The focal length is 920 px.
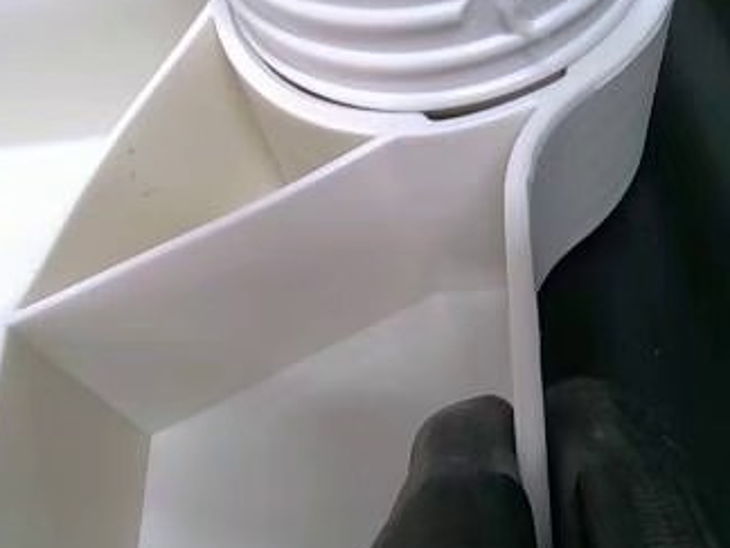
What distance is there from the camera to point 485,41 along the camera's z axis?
0.327 feet

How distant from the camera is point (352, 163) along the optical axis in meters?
0.112

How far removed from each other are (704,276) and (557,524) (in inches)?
2.82

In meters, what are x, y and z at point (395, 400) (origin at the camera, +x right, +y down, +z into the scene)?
(0.005, 0.019, 0.140)

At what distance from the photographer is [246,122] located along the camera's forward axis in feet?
0.507

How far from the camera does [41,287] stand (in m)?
0.132

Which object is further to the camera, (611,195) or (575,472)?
(611,195)

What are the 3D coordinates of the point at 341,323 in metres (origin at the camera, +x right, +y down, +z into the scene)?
(-0.003, 0.008, 0.143)

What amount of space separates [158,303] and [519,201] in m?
0.051

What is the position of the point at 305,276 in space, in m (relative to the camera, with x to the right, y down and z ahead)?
(-0.008, 0.000, 0.129)

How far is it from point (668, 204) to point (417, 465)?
0.078 m

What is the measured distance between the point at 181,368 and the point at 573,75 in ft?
0.238

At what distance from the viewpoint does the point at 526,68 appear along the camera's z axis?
0.102 m

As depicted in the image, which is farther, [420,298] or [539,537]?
[420,298]

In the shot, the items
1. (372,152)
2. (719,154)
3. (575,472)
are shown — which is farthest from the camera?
(719,154)

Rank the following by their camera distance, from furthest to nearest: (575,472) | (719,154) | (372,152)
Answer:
(719,154)
(372,152)
(575,472)

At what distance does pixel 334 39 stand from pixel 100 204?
0.190 feet

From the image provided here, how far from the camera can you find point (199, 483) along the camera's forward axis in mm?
144

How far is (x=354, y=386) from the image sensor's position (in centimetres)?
14.3

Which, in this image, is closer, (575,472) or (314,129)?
(575,472)

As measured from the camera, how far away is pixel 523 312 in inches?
3.68

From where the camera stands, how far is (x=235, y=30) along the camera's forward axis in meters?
0.120
